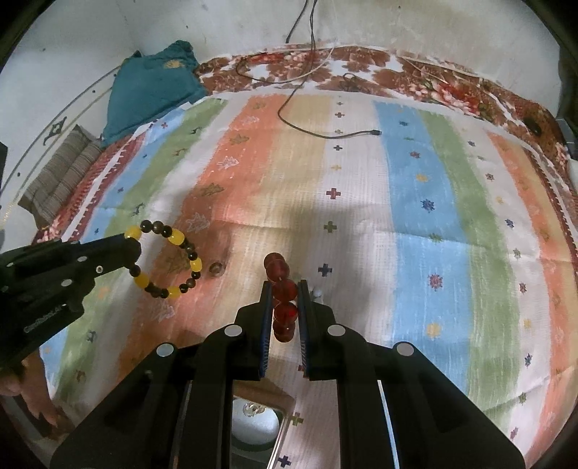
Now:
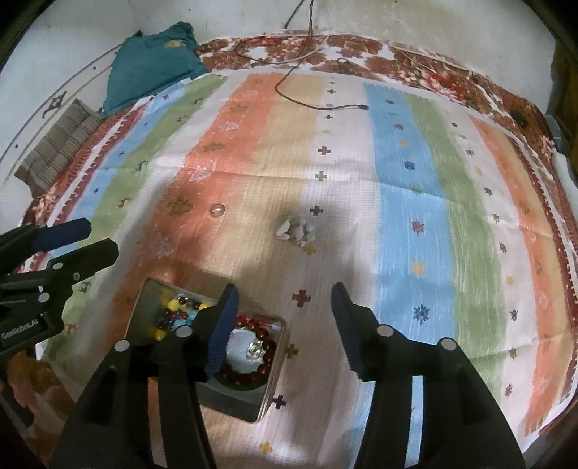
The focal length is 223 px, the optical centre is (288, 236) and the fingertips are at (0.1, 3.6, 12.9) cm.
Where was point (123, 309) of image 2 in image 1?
[128, 367]
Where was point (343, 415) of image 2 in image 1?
out of view
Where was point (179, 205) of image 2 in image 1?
[177, 260]
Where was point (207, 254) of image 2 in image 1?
[208, 321]
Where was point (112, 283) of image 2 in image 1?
[116, 343]
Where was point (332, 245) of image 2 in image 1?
[342, 313]
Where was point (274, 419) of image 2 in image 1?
out of view
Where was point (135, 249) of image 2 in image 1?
[135, 308]
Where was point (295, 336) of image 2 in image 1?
[300, 405]
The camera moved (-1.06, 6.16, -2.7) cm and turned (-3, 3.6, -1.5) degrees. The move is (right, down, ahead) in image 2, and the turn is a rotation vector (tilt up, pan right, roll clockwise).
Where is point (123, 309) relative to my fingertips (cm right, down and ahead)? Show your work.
Match in image 1: (128, 367)
Lens distortion: too large to triangulate
Depth by eye ≈ 21.6 cm
Right of the camera ≈ -21.3 cm
Down from the camera ≈ 9.5 cm
From the fingertips = (right, down, depth) − fingertips = (-21.3, 9.5, 21.6) − (0.1, 3.6, 12.9) = (-21.4, 5.9, 8.7) cm
Would closing now pinch that exact spot? no
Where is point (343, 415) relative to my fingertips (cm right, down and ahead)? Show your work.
Match in image 1: out of view, so can't triangulate
Depth by eye ≈ 16.1 cm
Right of the camera ≈ 5.4 cm
Down from the camera ≈ 17.7 cm
From the fingertips = (right, down, depth) − fingertips = (5.4, 17.7, 16.1) − (0.1, 3.6, 12.9) = (5.3, 14.1, 3.2) cm
Would closing now pinch that exact spot? no
